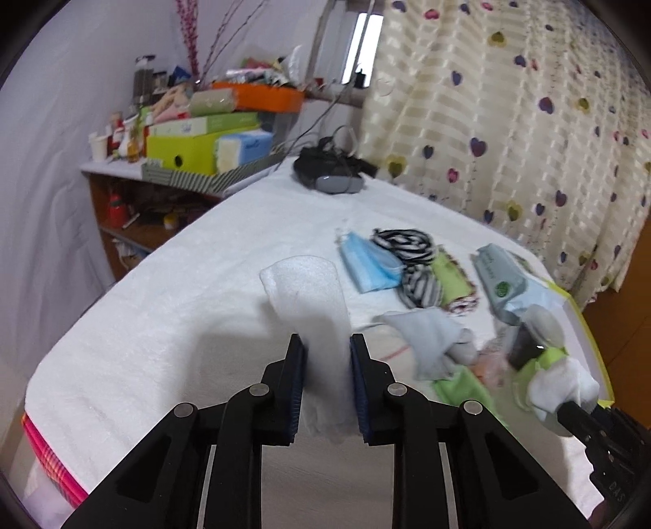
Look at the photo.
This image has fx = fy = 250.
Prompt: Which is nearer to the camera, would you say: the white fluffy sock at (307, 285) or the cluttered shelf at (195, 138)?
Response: the white fluffy sock

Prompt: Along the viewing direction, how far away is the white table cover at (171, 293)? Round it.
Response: 21 cm

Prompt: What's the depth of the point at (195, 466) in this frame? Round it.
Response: 5 cm

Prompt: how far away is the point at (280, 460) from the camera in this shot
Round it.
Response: 13 cm

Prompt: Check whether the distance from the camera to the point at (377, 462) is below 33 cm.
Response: yes

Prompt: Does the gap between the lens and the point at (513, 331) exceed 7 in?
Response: yes

